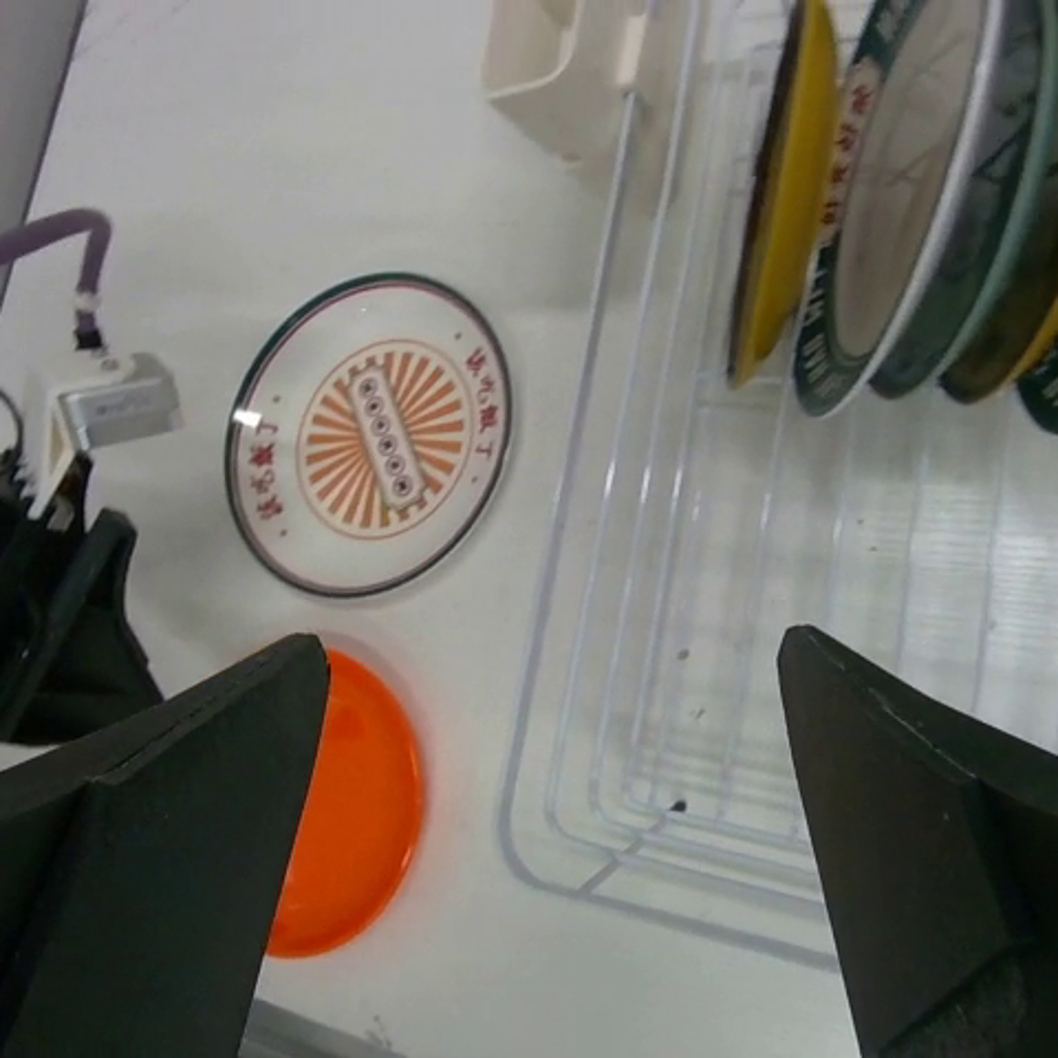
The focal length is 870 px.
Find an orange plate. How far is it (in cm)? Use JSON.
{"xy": [360, 827], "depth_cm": 43.0}
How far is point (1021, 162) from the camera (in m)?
0.24
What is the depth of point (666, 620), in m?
0.40
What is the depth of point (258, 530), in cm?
48.0
